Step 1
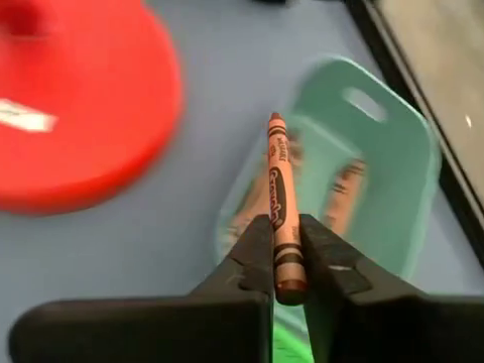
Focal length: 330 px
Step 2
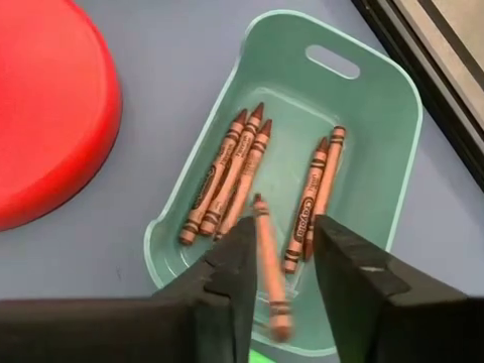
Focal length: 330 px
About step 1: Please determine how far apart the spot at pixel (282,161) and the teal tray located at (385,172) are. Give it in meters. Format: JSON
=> {"estimate_m": 0.148}
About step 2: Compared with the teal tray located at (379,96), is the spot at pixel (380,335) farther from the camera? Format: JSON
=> {"estimate": false}
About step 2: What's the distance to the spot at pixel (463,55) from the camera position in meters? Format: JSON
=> {"estimate_m": 1.379}
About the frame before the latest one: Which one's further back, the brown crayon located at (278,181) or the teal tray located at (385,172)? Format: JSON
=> {"estimate": "teal tray"}
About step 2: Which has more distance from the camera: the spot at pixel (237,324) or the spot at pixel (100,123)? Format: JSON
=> {"estimate": "spot at pixel (100,123)"}
